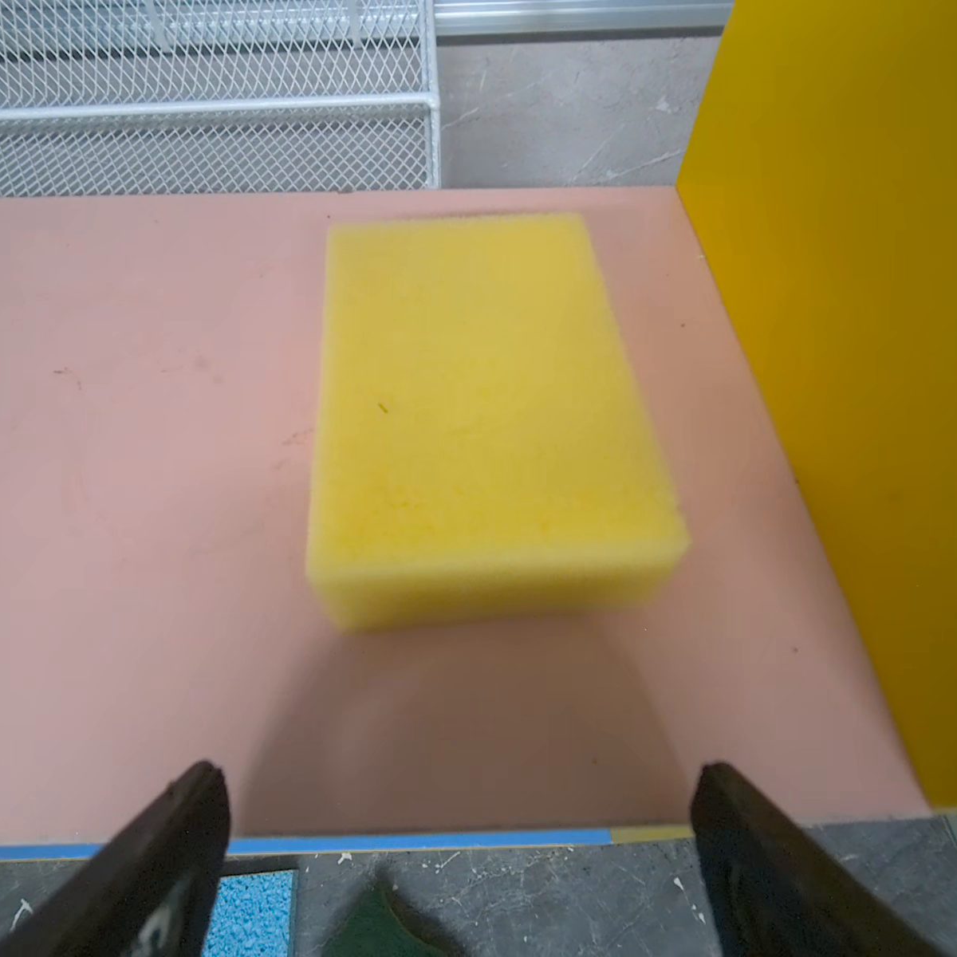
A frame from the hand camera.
Query: To approach the yellow sponge at (492,496) from the side away from the light blue sponge at (248,925), do I come in from the right or left, in the camera view?
A: left B: right
Result: B: right
Query: Looking from the camera, where would a wedge on the light blue sponge at (248,925) stop it from drifting sideways into the yellow sponge at (492,496), right or left?
A: left B: right
Result: B: right
Query: Imagine walking toward the camera from a point far beyond both objects along its line of sight. Which would you reach first, the light blue sponge at (248,925) or the yellow sponge at (492,496)?
A: the yellow sponge B: the light blue sponge
Result: B: the light blue sponge
